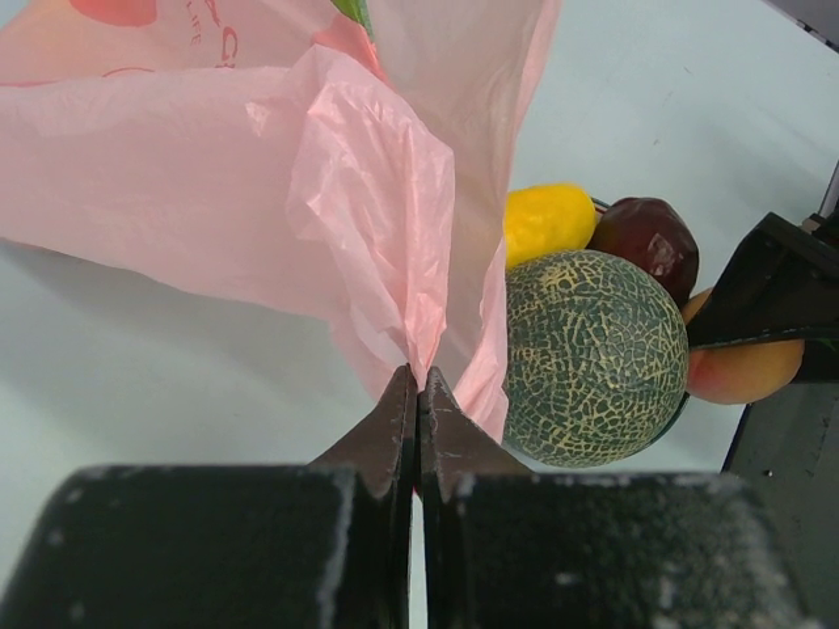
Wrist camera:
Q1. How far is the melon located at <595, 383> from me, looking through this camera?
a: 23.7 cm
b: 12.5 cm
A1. a

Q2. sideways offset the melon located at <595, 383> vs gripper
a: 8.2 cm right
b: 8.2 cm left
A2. a

